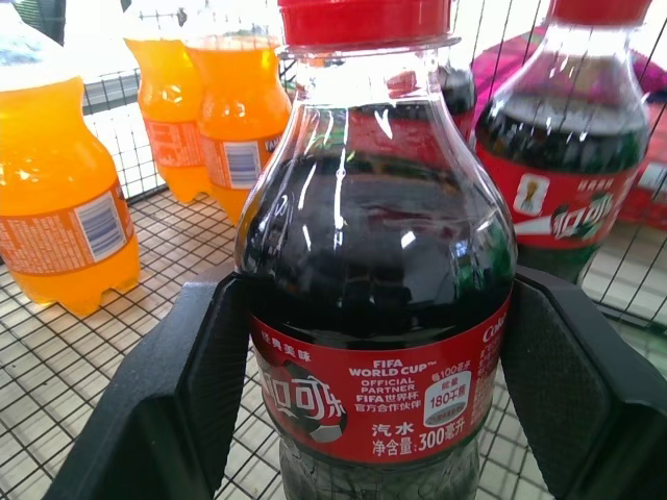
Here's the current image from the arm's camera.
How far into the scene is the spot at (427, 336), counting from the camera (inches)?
approx. 2.7 inches

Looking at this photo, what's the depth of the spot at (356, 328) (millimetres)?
approx. 69 millimetres

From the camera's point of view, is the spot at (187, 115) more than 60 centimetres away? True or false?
false

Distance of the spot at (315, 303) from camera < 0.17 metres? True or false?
true

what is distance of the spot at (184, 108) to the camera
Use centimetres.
approx. 27.5 centimetres

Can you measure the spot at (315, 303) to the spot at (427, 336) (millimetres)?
approx. 20 millimetres

